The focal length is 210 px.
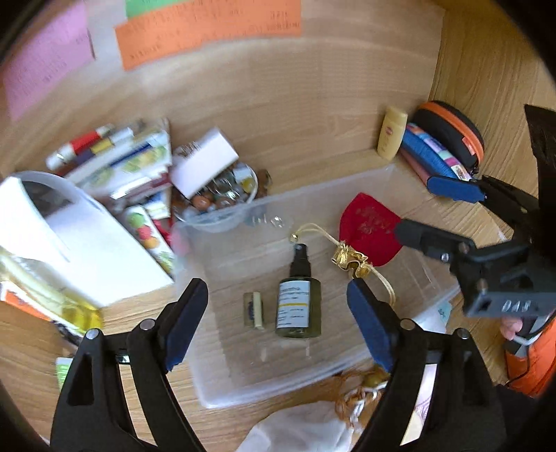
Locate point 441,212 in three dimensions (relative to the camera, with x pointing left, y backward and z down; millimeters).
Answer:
(-272, -279, -21)

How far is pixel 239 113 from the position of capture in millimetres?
243

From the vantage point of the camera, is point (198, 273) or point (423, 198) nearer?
point (198, 273)

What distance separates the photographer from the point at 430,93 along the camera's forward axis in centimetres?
30.5

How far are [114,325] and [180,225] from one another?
17.1 cm

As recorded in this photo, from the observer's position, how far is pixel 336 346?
183 millimetres

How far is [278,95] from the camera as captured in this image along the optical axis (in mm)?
242

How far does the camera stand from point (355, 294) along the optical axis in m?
0.101

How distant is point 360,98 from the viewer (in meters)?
0.286

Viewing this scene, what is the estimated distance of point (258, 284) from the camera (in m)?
0.228

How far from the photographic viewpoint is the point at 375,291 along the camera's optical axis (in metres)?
0.214

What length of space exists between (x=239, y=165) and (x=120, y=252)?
17.0 centimetres

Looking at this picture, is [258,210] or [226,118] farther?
[226,118]

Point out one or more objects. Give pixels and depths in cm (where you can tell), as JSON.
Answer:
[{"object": "white cloth bag", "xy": [302, 431]}, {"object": "small pale block", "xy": [256, 309], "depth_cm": 18.3}, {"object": "red drawstring pouch", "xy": [374, 229], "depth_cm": 19.9}, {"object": "clear plastic bin", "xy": [222, 393]}, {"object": "dark green spray bottle", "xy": [298, 306], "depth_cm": 16.7}]

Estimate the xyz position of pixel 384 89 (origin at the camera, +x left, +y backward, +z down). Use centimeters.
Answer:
(-18.6, -28.3, -23.6)

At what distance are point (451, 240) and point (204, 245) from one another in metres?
0.252

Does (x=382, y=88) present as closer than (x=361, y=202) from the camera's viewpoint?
No

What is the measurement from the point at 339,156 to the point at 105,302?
1.445 feet
